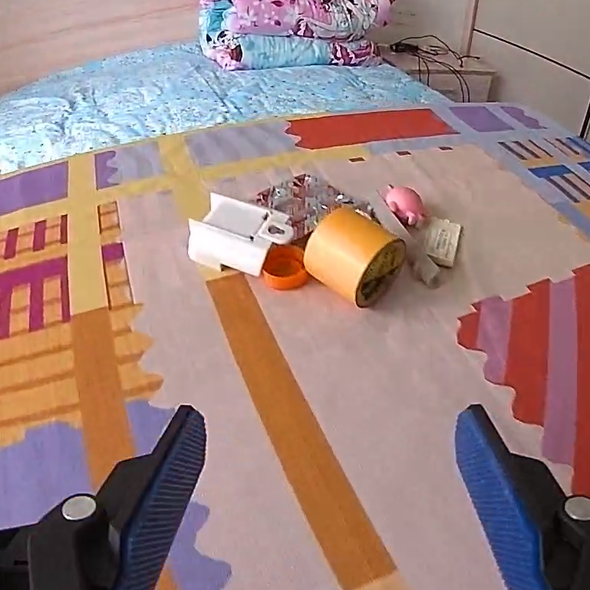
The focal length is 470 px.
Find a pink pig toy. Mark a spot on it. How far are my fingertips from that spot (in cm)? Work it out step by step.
Where the fingertips would meet: pixel (331, 419), depth ≈ 13.1 cm
Pink pig toy: pixel (406, 206), depth ≈ 33.3 cm
Ahead = object depth - fingertip depth = 33.3 - 13.1 = 20.2 cm
Right of the fingertips ≈ 5.4 cm
Down from the fingertips ≈ -10.0 cm
Straight-line distance = sqrt(ahead^2 + right^2 + down^2) = sqrt(20.2^2 + 5.4^2 + (-10.0)^2) = 23.2 cm
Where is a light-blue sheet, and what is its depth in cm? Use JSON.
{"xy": [146, 92], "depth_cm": 125.3}
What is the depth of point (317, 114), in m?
0.476
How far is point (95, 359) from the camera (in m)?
0.236
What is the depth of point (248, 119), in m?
1.127
